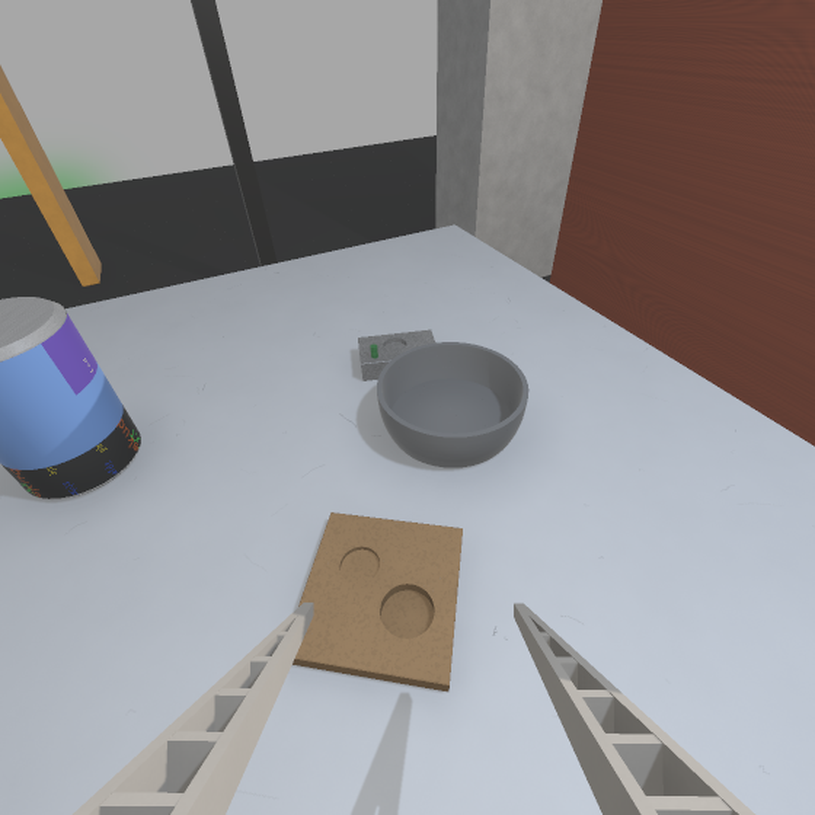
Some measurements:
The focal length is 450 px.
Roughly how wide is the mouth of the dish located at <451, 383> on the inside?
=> 9.7 cm
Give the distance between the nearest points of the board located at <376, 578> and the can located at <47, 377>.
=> 15.3 cm
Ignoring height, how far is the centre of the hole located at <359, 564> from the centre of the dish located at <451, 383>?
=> 13.3 cm
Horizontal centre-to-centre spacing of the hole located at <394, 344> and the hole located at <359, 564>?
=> 19.9 cm
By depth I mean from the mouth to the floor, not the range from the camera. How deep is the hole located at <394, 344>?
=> 0.4 cm
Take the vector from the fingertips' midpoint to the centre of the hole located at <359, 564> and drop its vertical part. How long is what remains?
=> 6.6 cm
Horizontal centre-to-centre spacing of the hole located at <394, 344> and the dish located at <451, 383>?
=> 8.9 cm
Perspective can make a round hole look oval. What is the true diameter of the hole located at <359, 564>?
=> 2.2 cm
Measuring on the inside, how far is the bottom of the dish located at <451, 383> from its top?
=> 3.0 cm
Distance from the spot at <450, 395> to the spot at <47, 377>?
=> 25.3 cm
